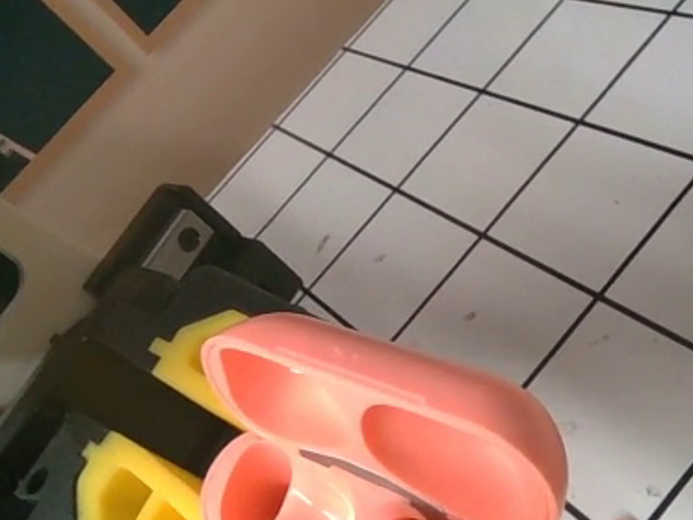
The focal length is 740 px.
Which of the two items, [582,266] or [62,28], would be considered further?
[62,28]

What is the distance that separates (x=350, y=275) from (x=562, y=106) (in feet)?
0.612

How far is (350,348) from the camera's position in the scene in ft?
0.329

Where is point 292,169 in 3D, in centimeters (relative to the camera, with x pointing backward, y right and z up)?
(-64.8, -4.5, 7.6)

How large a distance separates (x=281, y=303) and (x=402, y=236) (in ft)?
1.220

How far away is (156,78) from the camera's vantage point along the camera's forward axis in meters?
0.720

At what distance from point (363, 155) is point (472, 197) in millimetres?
132

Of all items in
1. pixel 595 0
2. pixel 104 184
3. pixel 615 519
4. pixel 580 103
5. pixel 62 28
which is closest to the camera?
pixel 615 519

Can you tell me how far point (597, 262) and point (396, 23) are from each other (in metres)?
0.370

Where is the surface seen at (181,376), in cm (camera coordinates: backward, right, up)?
(-14.5, -3.2, -2.3)

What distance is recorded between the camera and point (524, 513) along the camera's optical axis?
0.089m

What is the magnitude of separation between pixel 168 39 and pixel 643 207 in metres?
0.482

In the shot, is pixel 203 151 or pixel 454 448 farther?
pixel 203 151

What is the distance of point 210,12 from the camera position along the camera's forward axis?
72.4 centimetres

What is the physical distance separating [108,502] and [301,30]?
69.3cm

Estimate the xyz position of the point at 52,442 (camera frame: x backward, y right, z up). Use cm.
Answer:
(-15.1, -5.9, -3.7)

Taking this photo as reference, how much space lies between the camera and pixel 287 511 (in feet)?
0.386

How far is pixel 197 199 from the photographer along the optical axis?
0.616ft

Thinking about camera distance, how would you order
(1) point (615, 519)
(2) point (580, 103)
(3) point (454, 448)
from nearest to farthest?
(3) point (454, 448), (1) point (615, 519), (2) point (580, 103)

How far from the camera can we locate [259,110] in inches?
30.43

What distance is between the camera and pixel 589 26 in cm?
53.1

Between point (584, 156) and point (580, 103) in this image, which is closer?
point (584, 156)

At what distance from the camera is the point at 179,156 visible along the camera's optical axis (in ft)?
2.468
